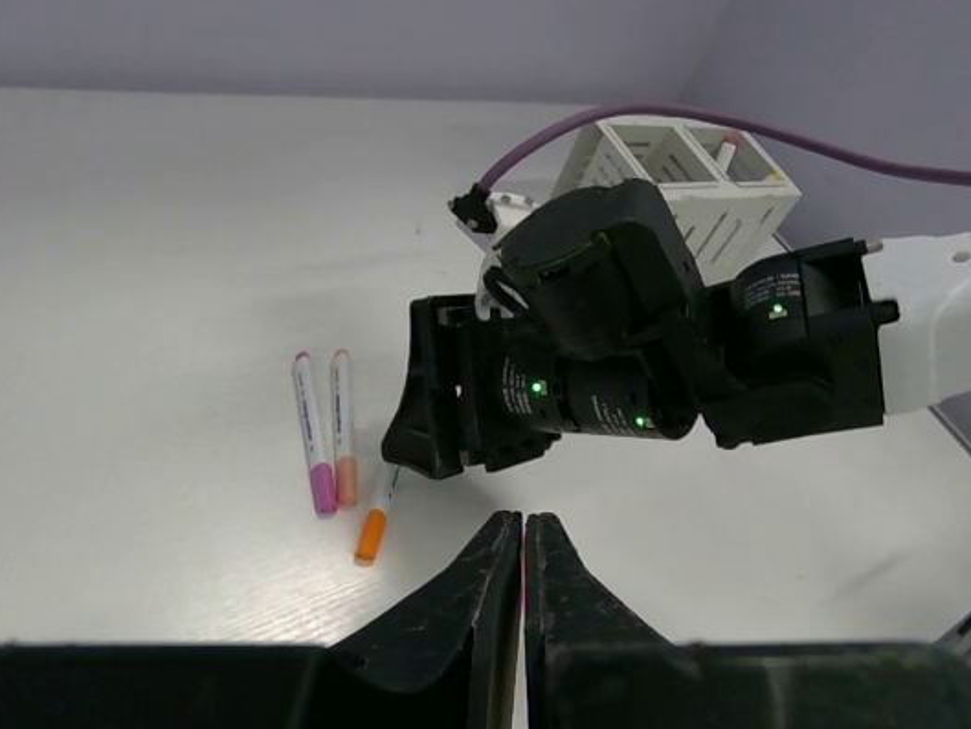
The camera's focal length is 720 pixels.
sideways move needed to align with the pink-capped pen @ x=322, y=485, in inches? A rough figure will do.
left: 5 inches
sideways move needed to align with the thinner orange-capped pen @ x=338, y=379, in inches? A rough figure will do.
left: 5 inches
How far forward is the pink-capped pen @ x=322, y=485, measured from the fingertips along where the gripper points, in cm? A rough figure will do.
17 centimeters
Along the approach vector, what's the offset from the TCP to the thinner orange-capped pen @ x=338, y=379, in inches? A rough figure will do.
10 inches
